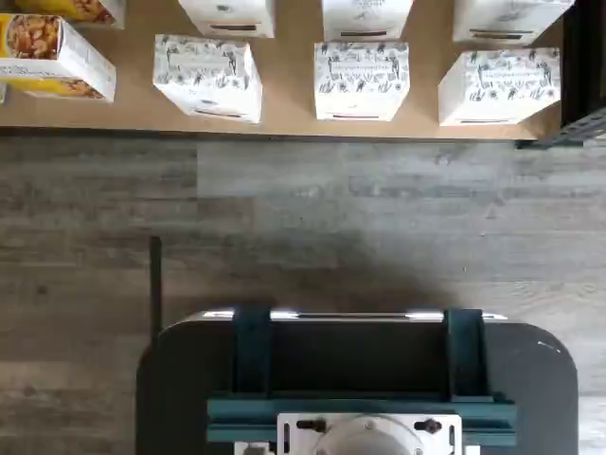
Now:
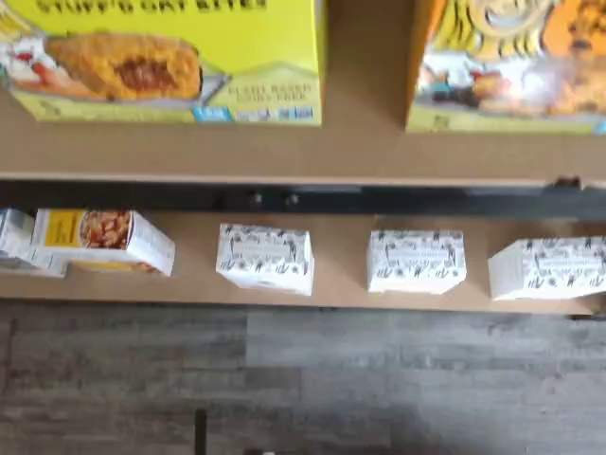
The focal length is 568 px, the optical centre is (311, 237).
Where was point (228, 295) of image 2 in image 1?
[175, 123]
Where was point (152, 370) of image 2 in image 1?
[104, 200]
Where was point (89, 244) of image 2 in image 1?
[18, 53]
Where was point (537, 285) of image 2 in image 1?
[478, 98]
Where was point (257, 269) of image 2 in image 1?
[196, 83]
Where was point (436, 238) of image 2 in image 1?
[380, 50]
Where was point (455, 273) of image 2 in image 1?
[398, 86]
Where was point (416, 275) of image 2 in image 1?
[358, 89]
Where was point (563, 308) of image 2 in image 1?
[507, 133]
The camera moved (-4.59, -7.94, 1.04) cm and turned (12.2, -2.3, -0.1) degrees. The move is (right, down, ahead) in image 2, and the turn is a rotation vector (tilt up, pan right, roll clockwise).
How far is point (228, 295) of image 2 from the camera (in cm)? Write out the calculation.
In image 1: (175, 123)
Lens distortion: small
With the camera's turn undone = (175, 123) rotated by (-12.2, 2.3, 0.1) degrees = (201, 246)
Parallax in y = 246 - 295 = -49 px
Pixels from centre = 246 - 237 = 9 px
Depth = (focal length * move down - pixels from centre * move ahead) / parallax = (568 * (-7.94) - 9 * 1.04) / (-49) = (-4509.92 - 9.36) / (-49) = -4519.28 / (-49) = 92.2 cm
